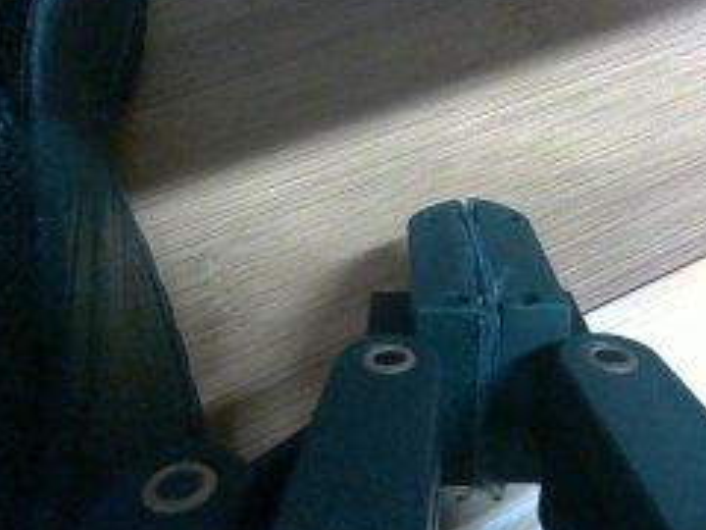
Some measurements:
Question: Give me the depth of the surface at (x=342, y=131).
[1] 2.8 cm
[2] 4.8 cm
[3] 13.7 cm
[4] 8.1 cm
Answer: 3

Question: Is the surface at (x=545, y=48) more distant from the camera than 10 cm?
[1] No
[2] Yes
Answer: 2

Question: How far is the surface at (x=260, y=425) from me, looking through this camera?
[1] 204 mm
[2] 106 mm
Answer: 2

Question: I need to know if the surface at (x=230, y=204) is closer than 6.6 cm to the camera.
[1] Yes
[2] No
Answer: 2

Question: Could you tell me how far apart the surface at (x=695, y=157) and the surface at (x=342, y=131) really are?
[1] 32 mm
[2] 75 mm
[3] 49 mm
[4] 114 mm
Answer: 2

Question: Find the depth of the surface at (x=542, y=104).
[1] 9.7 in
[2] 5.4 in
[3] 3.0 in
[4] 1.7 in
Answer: 2

